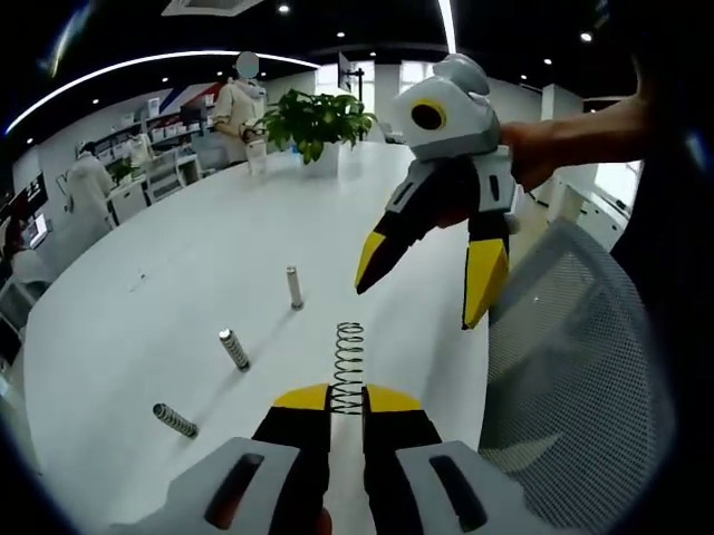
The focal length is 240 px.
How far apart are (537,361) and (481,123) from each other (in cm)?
28.4

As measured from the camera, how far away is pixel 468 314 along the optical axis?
10.8cm

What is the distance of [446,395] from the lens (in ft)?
0.65

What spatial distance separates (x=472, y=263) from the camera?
117 mm

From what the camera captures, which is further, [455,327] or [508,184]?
[455,327]

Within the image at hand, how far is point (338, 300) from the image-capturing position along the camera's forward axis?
30.4 centimetres

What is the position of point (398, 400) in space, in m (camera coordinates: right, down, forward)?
(0.020, 0.051, 0.087)

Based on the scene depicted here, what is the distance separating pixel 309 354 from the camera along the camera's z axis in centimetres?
23.9

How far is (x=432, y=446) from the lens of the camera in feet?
0.18

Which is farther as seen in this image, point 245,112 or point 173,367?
point 245,112

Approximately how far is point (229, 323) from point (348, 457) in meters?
0.21

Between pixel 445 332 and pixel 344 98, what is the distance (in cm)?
71.6

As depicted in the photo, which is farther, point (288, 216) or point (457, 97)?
point (288, 216)

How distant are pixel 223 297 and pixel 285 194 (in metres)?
0.42

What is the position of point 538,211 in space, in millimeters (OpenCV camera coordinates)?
(3105, -1111, 2880)

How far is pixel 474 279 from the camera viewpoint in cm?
11.2

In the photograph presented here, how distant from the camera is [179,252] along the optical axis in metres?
0.40

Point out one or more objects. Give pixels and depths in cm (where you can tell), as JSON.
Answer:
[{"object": "spring", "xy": [349, 366]}, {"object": "potted plant", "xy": [318, 118], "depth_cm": 60.9}]
